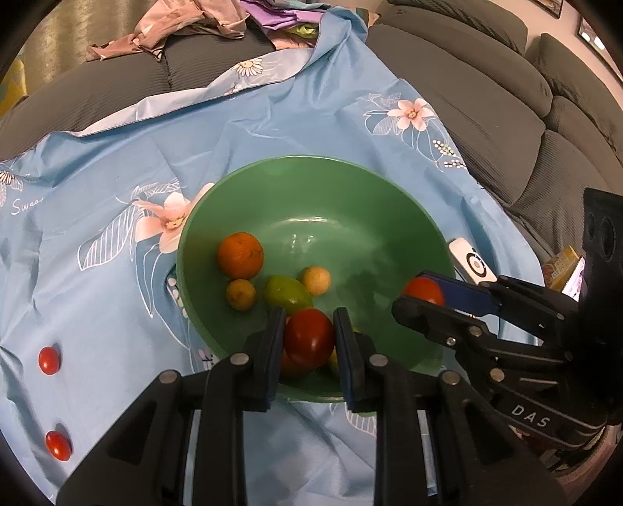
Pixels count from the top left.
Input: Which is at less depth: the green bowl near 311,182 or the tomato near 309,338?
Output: the tomato
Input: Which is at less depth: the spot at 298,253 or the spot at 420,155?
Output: the spot at 298,253
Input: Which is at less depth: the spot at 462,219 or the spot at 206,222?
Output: the spot at 206,222
